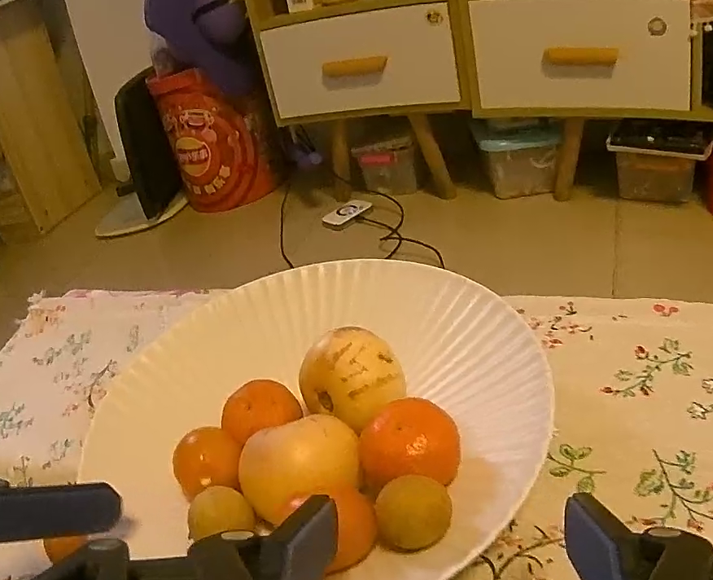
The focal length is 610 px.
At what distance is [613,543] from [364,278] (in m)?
0.237

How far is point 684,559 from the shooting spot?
0.078 meters

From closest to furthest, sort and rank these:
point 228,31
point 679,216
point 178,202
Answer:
1. point 679,216
2. point 228,31
3. point 178,202

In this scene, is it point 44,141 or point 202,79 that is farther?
point 44,141

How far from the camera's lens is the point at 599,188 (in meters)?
1.076

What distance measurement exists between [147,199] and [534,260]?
89.7 cm

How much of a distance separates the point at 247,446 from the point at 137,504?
59mm

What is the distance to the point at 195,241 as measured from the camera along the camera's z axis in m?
1.279

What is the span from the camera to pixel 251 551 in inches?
3.93

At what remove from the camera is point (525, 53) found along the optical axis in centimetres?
91.3

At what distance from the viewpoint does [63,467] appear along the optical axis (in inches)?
11.35

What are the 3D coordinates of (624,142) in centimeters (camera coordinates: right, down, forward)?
(44.3, -26.2, 93.4)

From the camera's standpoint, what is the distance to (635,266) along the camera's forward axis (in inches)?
34.11

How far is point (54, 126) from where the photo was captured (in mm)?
1634

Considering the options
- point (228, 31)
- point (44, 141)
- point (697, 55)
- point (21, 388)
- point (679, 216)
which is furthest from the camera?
point (44, 141)

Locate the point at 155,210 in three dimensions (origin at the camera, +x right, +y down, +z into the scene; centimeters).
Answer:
(-48.5, -19.7, 139.1)

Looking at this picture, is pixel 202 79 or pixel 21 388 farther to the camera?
pixel 202 79

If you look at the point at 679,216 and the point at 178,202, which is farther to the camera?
the point at 178,202

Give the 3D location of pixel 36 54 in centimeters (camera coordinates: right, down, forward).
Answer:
(-96.9, -71.7, 152.3)

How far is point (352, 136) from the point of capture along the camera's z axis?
118.1 centimetres

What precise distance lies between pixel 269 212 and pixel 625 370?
1100 millimetres

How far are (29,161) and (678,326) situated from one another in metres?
1.757

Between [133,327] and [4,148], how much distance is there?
1.439 meters
